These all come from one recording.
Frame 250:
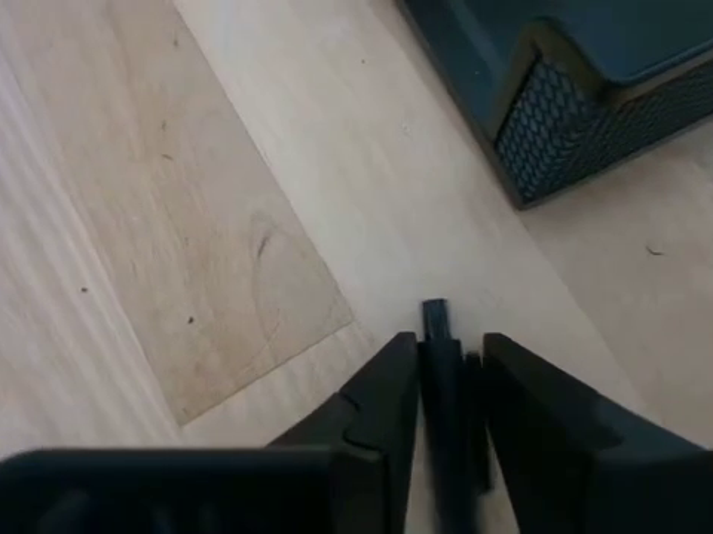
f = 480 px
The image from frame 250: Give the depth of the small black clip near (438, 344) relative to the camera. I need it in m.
0.104
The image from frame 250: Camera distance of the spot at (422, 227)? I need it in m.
0.119
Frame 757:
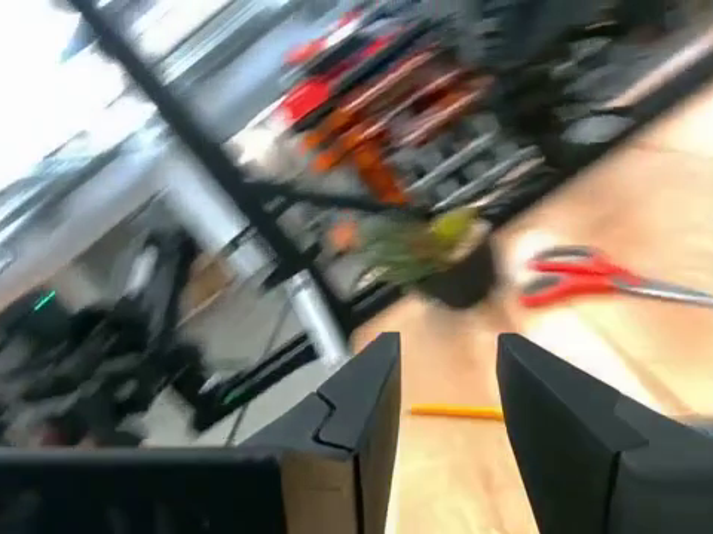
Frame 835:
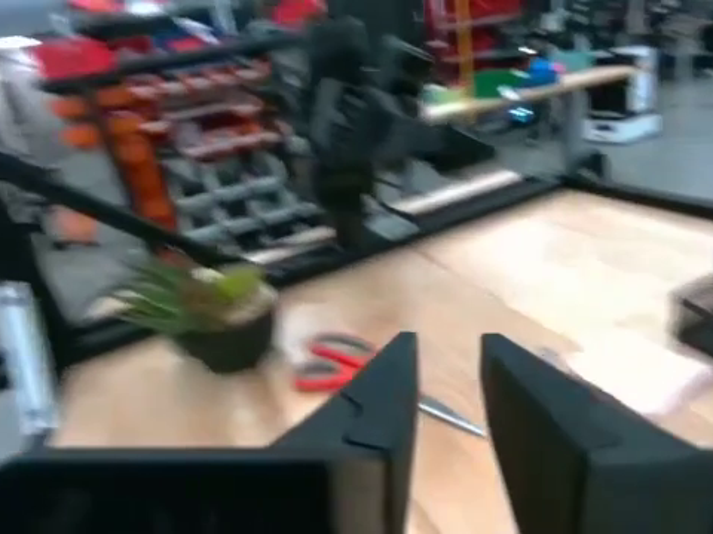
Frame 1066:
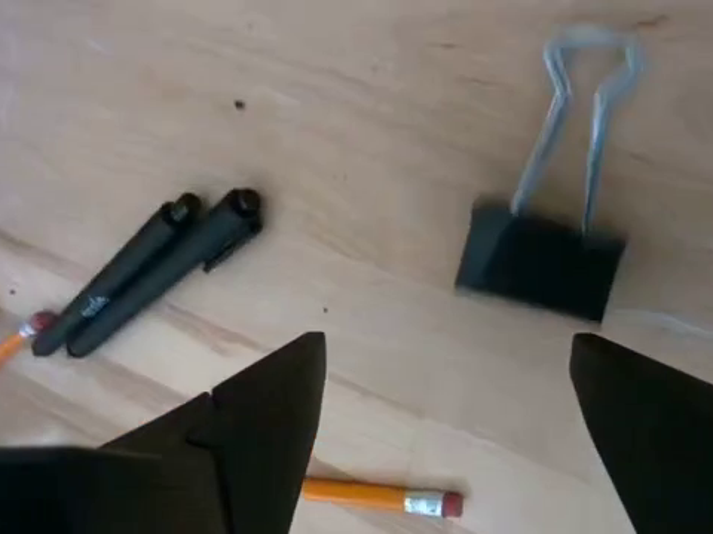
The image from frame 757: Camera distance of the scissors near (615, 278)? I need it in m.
0.355
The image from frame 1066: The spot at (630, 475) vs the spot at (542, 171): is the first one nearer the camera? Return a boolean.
True
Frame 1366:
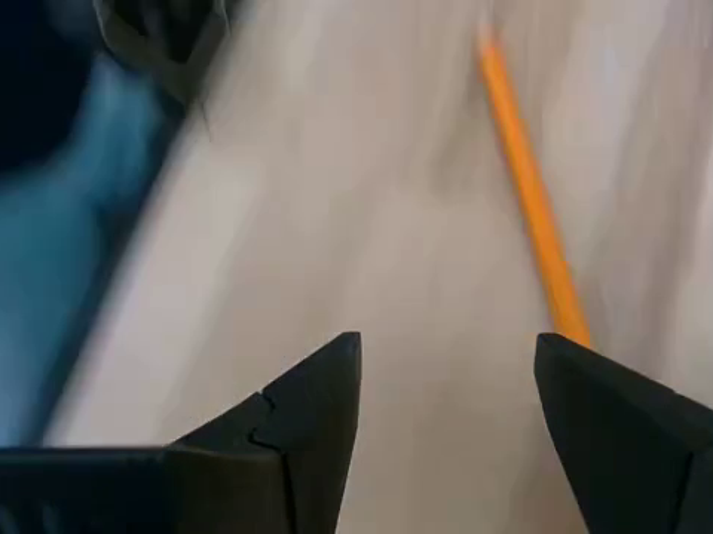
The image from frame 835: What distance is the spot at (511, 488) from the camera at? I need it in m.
0.082
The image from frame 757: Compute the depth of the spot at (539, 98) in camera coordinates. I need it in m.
0.567
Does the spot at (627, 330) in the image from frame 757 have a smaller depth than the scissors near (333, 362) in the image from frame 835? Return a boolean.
True
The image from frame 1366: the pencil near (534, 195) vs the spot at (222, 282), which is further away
spot at (222, 282)
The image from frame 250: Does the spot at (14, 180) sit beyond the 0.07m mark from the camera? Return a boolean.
True
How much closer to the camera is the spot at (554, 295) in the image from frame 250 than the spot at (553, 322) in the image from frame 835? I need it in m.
0.315
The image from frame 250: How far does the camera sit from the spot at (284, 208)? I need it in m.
0.125
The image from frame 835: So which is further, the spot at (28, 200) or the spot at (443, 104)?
spot at (443, 104)
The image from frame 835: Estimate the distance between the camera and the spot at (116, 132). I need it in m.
2.196
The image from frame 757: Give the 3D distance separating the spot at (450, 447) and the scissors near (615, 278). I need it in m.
0.182
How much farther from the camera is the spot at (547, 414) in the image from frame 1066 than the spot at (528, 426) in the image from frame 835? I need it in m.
0.061
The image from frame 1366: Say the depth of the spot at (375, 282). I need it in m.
0.155
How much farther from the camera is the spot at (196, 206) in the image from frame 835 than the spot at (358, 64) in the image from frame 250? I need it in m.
1.988
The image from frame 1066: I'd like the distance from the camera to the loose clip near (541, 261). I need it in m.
0.104
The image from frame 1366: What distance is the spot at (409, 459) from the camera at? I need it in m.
0.136
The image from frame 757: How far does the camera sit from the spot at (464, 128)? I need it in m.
2.141
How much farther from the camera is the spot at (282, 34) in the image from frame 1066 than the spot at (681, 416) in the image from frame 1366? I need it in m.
0.054
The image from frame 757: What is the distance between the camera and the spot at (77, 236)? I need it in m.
4.181
